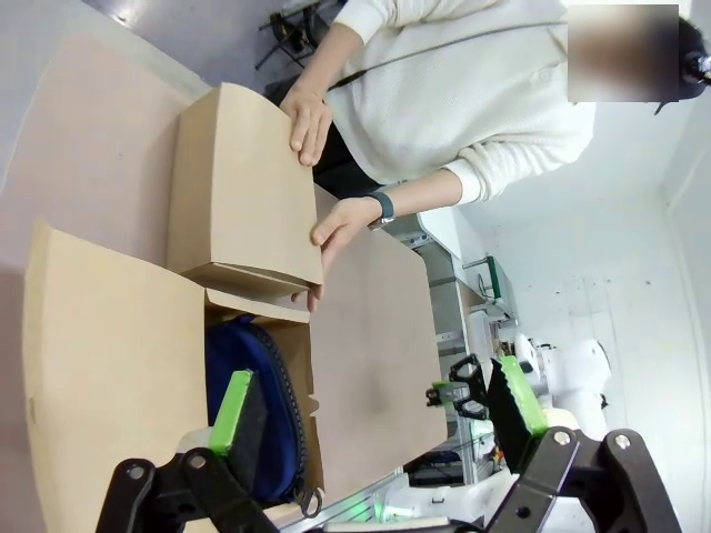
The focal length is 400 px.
Input: For the log: distance between the spot at pixel column 543, row 312 and the box located at column 100, row 366? Roughly is fine.
Output: roughly 3.35 m
Input: For the log: distance between the spot at pixel column 693, row 278 and the spot at pixel column 297, row 385? Roughly is fine.
Output: roughly 3.39 m
Input: For the log: distance between the spot at pixel column 393, row 418 and the spot at pixel column 687, row 308? Roughly is fine.
Output: roughly 3.03 m
Input: For the log: distance between the spot at pixel column 553, row 104 and the spot at pixel column 68, row 274? Roughly is fine.
Output: roughly 0.76 m
Input: Between the spot at pixel column 297, row 385 and the box located at column 100, row 366, what's closest to the camera?
Output: Going with the box located at column 100, row 366.
